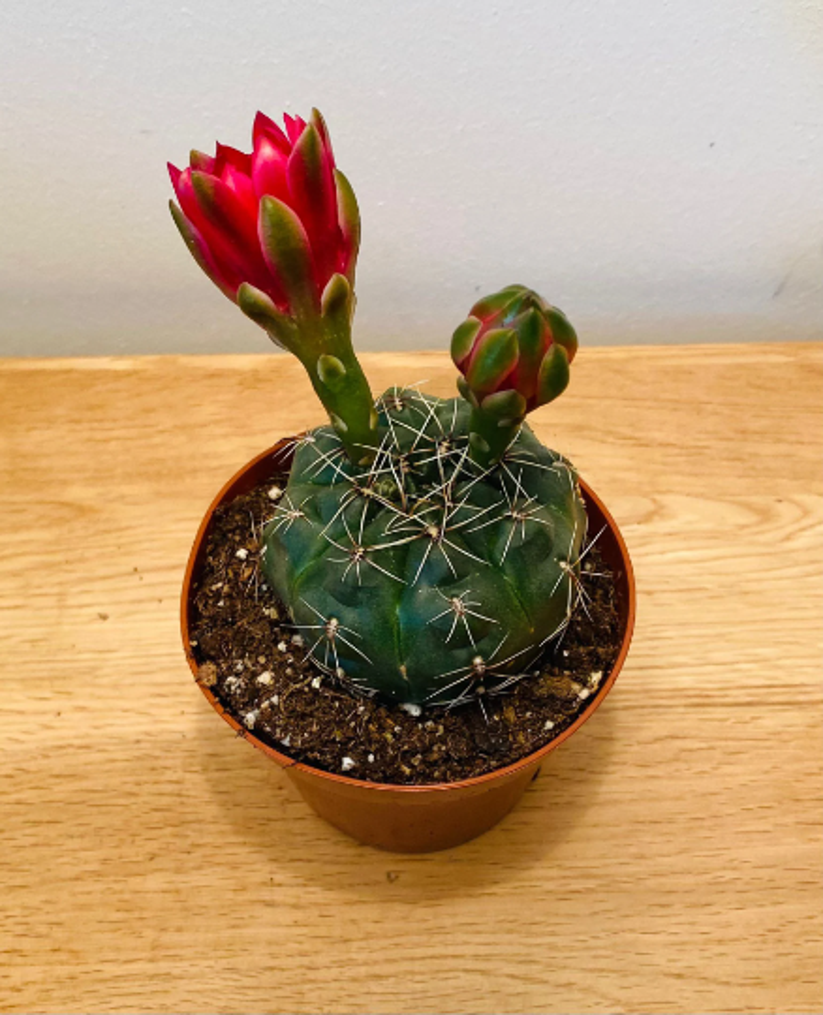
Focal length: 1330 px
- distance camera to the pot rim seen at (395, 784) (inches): 10.1
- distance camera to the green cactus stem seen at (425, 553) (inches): 9.6
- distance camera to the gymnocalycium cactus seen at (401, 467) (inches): 9.9
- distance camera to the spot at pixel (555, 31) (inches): 13.4
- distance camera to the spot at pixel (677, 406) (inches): 15.0
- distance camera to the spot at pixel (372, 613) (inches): 9.6
